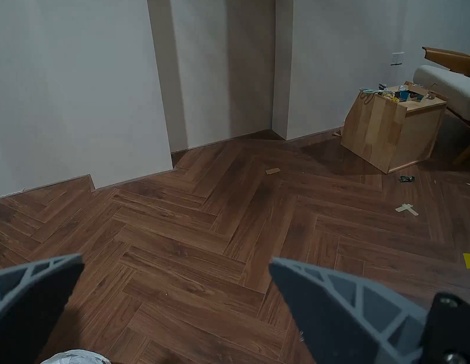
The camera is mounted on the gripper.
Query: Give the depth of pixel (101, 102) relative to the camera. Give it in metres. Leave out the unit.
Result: 1.35
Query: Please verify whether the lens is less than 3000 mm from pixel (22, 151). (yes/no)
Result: Yes.
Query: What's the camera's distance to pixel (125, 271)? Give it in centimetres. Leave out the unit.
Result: 110
